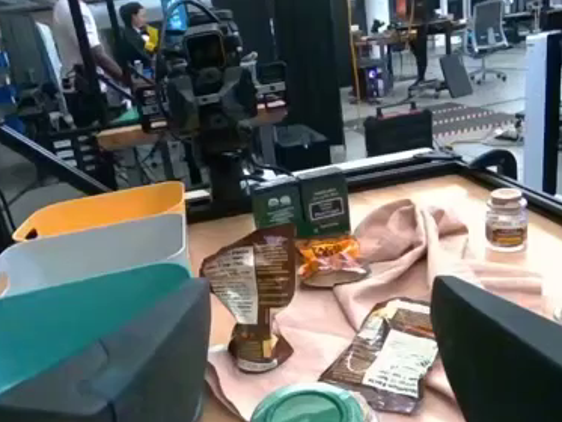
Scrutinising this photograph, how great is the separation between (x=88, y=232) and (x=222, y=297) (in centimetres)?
24.1

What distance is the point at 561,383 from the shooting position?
0.065m

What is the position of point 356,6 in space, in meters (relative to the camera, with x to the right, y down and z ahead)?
(0.820, -2.226, 5.368)

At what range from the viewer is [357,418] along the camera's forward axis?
18.2 centimetres

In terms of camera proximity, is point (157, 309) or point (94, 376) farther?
point (157, 309)

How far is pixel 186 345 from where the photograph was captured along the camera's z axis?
83mm

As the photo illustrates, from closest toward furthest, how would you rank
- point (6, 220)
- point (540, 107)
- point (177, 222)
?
point (177, 222) → point (6, 220) → point (540, 107)

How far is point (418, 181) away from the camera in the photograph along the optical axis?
30.93 inches

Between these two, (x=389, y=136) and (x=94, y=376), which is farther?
(x=389, y=136)

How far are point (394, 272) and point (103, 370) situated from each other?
424 mm

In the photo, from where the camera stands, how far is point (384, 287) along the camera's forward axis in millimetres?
458

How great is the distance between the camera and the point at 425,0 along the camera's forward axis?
509.9cm

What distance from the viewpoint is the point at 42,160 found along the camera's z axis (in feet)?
2.420

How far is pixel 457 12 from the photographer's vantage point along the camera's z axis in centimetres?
521.3

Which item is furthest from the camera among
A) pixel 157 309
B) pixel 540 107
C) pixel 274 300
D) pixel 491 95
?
pixel 491 95

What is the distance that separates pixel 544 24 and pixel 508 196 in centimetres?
382.7

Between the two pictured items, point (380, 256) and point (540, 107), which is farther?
point (540, 107)

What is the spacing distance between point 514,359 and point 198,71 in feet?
1.845

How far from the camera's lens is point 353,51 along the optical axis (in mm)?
5116

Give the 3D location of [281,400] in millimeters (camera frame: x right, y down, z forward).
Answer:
(0, 76, 195)

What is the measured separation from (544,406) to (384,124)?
3.857 metres

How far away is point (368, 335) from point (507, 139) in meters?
4.189

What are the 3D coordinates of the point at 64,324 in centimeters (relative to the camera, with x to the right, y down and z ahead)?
(-18.6, 9.7, 41.5)
